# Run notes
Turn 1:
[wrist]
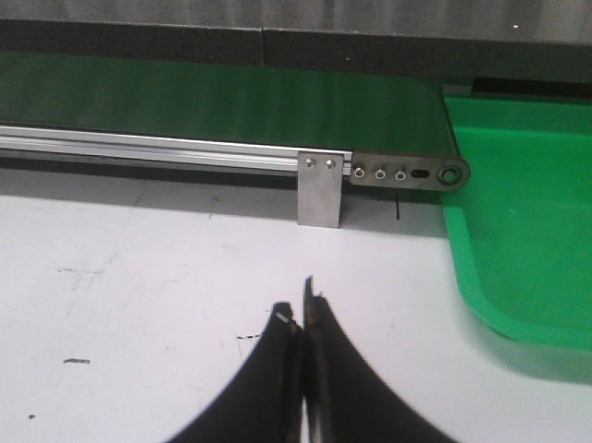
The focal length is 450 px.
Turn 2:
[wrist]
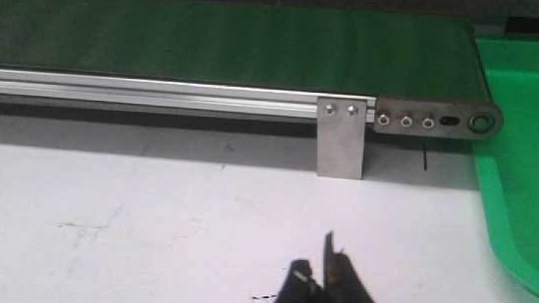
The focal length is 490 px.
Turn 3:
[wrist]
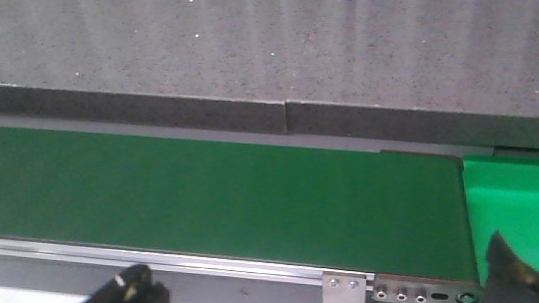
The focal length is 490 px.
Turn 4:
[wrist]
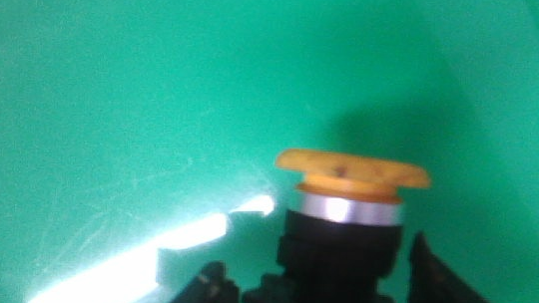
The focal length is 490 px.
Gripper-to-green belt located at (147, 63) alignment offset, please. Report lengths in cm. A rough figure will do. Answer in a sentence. Pointing the fingers straight at the green belt located at (147, 63) calls for a shift of 5 centimeters to the left and 5 centimeters up.
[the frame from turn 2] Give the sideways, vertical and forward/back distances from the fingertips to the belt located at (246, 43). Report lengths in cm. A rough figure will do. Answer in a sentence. Relative to the jaws and in their own frame, the belt located at (246, 43) is 6 centimeters to the left, 2 centimeters up and 30 centimeters forward.
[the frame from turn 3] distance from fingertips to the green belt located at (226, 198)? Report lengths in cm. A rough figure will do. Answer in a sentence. Measured at the fingertips, my distance to the green belt located at (226, 198) is 33 centimeters.
